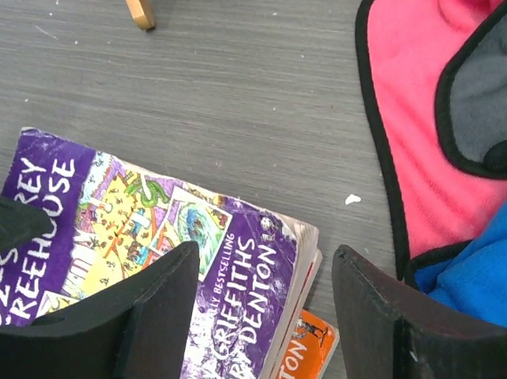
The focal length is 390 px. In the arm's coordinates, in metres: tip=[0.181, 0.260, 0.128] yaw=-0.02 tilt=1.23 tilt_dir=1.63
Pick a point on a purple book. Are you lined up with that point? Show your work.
Purple book: pixel (124, 211)
Going straight down, the gripper lands at: (281, 269)
Gap right in the image ~ -0.091 m
Gap up in the image ~ 0.038 m
Image right, in the arm's axes = (cos(yaw), sin(yaw)) = (cos(-0.02), sin(-0.02)) = (1.000, -0.020)
Image up, in the arm's axes = (-sin(yaw), cos(yaw)) = (0.020, 1.000)
Move = gap right * image right + gap up * image up = -0.091 * (1.000, -0.020) + 0.038 * (0.020, 1.000) = (-0.090, 0.040) m
Goal = tip + move = (0.181, 0.260) + (-0.090, 0.040) = (0.091, 0.300) m
Length of the move = sqrt((-0.090)**2 + 0.040**2) = 0.098 m
Lined up (within 0.02 m)? 0.098 >= 0.02, so no
